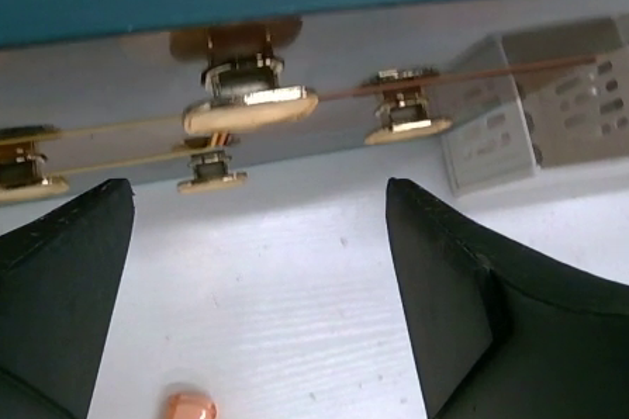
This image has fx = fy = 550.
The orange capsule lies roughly 8 inches from the fingertips.
